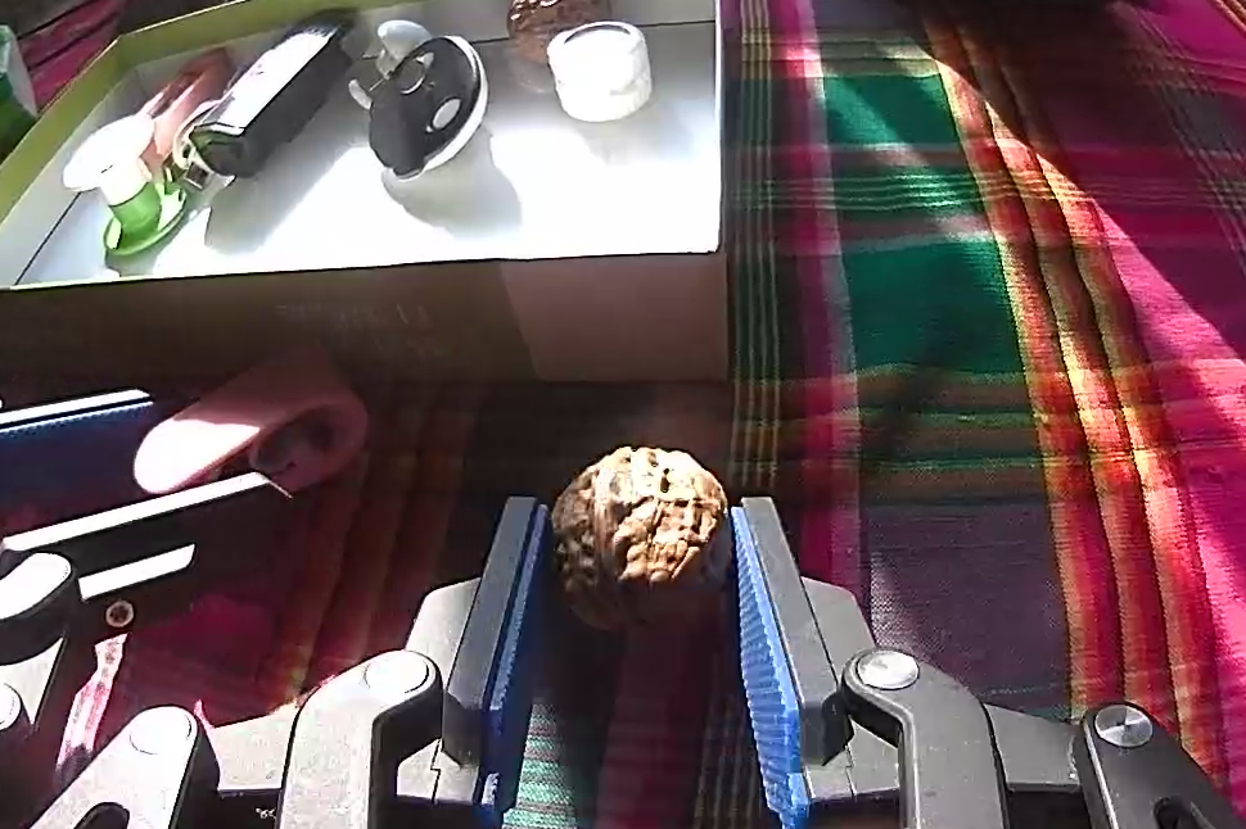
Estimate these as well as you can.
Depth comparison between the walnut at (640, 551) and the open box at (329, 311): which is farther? The open box
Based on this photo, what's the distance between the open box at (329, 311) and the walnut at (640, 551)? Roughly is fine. 3 inches
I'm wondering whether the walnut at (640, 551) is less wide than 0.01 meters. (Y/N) N
